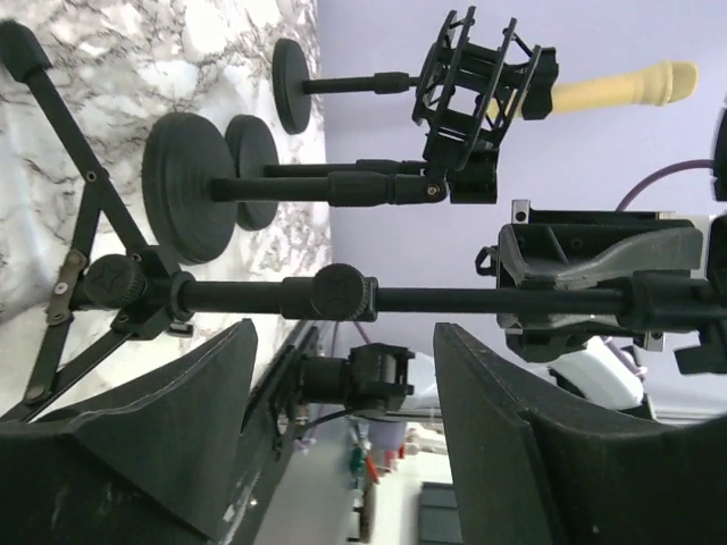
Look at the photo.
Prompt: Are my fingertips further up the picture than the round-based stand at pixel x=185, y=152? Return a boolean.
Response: False

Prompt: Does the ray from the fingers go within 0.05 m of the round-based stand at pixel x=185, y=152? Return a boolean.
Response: False

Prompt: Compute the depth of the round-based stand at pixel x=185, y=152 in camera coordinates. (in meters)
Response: Approximately 0.297 m

